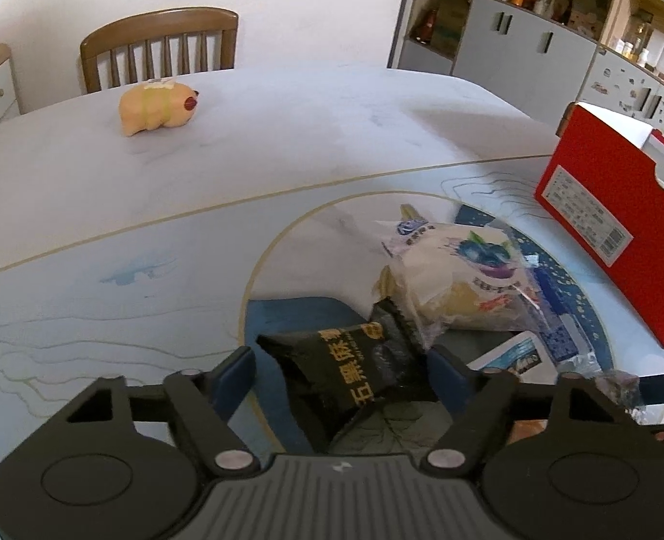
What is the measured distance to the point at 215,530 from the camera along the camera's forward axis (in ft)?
0.14

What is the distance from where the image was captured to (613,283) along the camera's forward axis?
0.25m

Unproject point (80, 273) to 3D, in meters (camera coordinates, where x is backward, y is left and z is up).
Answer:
(-0.184, 0.155, -0.003)

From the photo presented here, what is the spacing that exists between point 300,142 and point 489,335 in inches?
9.03

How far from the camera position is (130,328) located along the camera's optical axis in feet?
0.55

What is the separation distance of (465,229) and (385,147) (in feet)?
0.58

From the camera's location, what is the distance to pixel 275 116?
0.35 meters

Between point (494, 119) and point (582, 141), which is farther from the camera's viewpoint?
point (494, 119)

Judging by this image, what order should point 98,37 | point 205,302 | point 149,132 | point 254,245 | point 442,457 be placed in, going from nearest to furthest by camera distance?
1. point 442,457
2. point 205,302
3. point 254,245
4. point 149,132
5. point 98,37

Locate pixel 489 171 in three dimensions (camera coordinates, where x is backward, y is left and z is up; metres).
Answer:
(-0.338, -0.160, 0.101)

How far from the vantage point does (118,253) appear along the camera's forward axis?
0.655ft

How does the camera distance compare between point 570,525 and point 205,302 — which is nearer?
point 570,525

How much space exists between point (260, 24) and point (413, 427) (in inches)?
45.59

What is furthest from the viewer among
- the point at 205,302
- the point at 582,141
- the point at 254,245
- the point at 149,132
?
the point at 149,132

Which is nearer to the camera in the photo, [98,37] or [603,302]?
[603,302]

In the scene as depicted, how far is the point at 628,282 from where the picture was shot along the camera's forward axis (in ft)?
0.78

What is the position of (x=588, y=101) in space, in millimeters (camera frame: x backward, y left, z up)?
(-1493, -1433, 943)

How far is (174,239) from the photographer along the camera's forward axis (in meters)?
0.21

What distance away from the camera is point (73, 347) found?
0.500ft

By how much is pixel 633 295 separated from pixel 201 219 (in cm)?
35.1

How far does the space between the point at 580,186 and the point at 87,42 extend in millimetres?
1012

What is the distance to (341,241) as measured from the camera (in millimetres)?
233

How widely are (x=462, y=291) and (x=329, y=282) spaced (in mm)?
78
